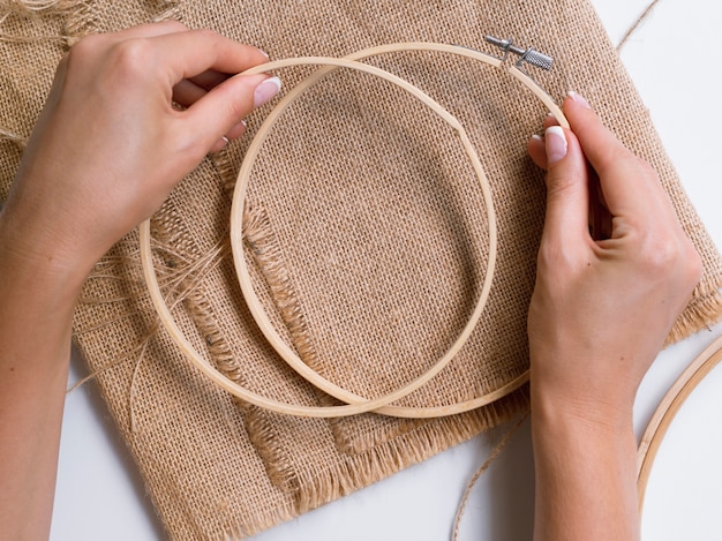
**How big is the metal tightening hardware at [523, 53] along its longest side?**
1.3 in

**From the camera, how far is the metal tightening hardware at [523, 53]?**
22.1 in

